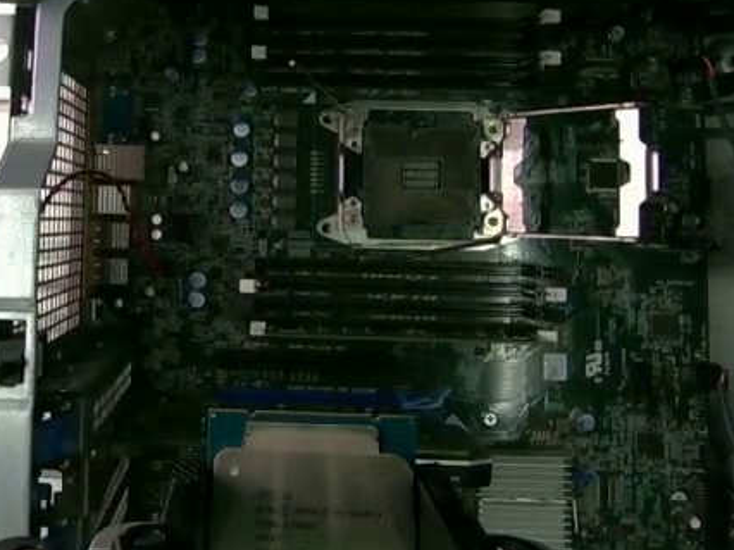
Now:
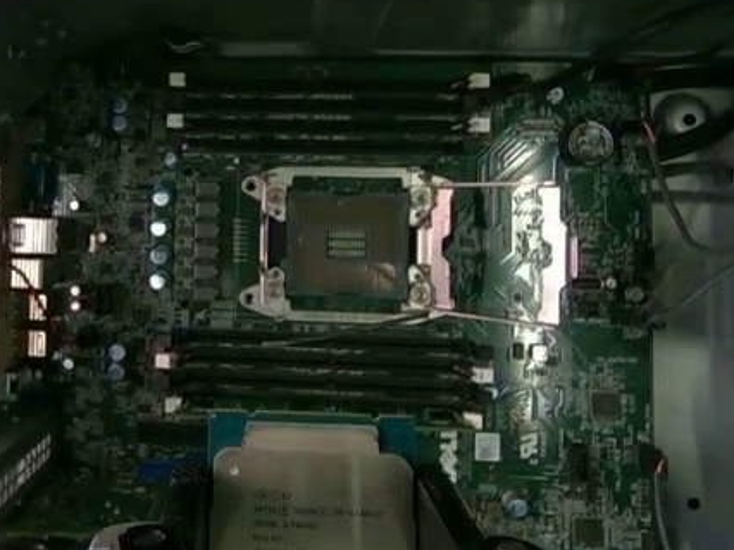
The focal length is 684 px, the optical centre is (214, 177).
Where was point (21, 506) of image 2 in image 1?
[119, 422]
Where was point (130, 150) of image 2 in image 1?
[207, 85]
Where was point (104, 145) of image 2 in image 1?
[181, 80]
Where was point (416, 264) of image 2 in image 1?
[488, 193]
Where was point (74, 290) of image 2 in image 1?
[156, 219]
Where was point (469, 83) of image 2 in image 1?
[540, 19]
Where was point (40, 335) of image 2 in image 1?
[122, 263]
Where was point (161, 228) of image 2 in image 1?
[242, 159]
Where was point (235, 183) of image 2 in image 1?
[312, 116]
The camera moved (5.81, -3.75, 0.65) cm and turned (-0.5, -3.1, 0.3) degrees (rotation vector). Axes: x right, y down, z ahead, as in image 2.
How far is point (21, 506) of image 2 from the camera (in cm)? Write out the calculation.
In image 1: (119, 422)
Lens distortion: small
With the camera's turn undone = (119, 422) rotated by (0.5, 3.1, -0.3) degrees = (158, 414)
Disparity in x = 158 − 21 = 137 px
Pixels from centre = 158 − 214 = -56 px
Depth = (focal length × move right − pixels from centre × move ahead) / disparity = (684 × 5.81 − (-56) × 0.65) / 137 = (3974.04 − (-36.4)) / 137 = 4010.44 / 137 = 29.3 cm
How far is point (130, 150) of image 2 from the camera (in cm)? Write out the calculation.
In image 1: (207, 85)
Lens distortion: small
With the camera's turn undone = (207, 85) rotated by (0.5, 3.1, -0.3) degrees = (244, 79)
Disparity in x = 244 − 130 = 114 px
Pixels from centre = 244 − 214 = 30 px
Depth = (focal length × move right − pixels from centre × move ahead) / disparity = (684 × 5.81 − 30 × 0.65) / 114 = (3974.04 − 19.5) / 114 = 3954.54 / 114 = 34.7 cm
